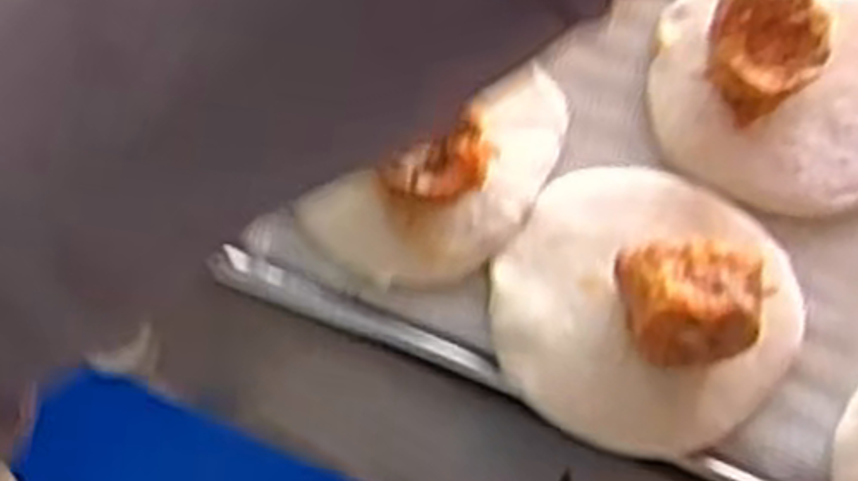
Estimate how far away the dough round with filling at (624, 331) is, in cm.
43.5
